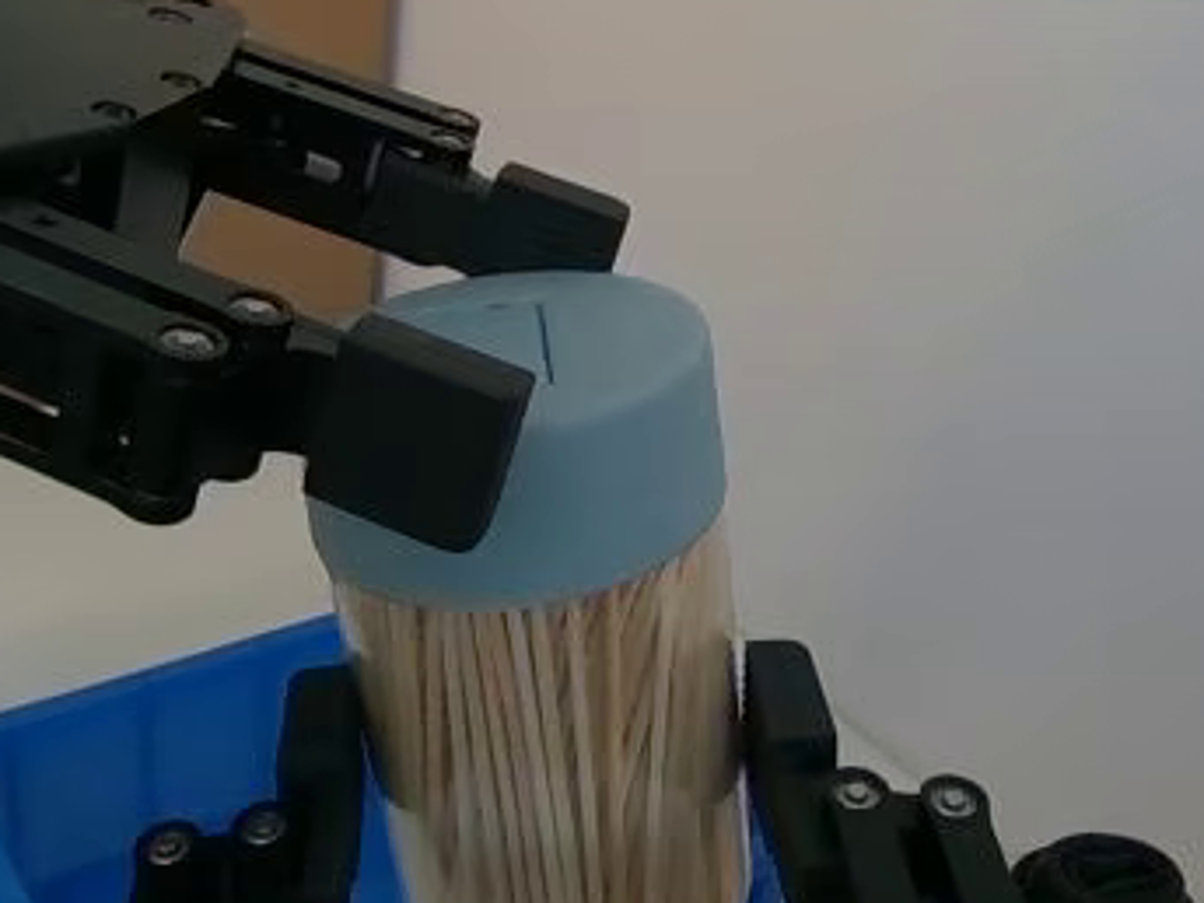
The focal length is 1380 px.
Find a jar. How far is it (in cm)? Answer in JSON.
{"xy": [547, 670], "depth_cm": 14.0}
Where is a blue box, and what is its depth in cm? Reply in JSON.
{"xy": [43, 792], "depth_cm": 45.0}
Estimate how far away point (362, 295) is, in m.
0.897
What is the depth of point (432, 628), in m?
0.140
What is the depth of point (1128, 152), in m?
0.451
